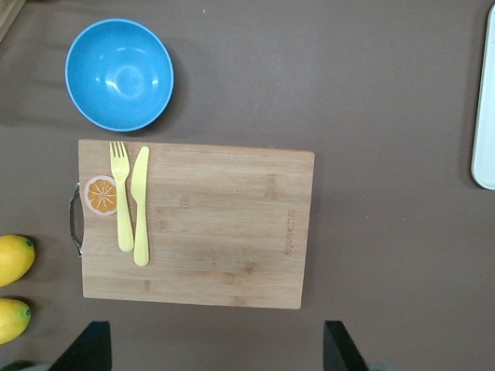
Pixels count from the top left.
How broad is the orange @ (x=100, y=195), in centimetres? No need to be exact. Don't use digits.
Five centimetres.

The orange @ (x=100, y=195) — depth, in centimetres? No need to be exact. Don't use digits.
Fifty-one centimetres.

